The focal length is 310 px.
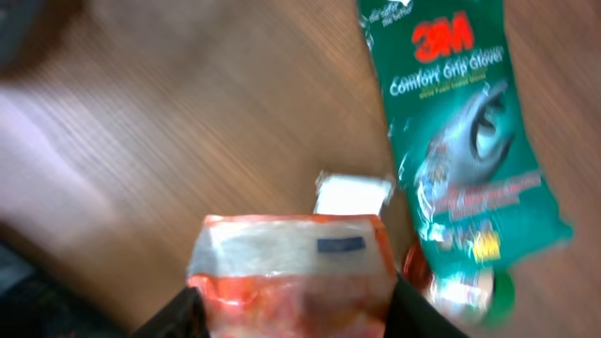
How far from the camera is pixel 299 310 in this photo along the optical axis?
0.063 m

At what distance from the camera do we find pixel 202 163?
1.004ft

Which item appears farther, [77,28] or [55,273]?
[55,273]

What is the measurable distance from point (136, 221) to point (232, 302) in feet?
0.956

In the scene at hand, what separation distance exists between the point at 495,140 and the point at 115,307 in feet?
1.402

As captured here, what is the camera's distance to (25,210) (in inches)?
11.86

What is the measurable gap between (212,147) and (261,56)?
0.330 ft

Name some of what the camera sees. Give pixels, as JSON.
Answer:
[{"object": "orange-red packet", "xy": [292, 263]}]

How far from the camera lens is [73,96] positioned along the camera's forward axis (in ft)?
0.938

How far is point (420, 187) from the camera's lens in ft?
0.951

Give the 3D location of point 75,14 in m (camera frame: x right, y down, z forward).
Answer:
(-0.206, -0.141, 0.274)

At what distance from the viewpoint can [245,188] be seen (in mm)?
313

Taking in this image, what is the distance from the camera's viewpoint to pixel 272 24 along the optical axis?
28.6 centimetres

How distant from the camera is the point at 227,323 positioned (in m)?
0.067

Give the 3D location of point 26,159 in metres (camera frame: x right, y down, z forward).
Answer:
(-0.267, -0.010, 0.293)

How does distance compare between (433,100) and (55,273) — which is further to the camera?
(55,273)

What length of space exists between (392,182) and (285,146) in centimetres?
11.9
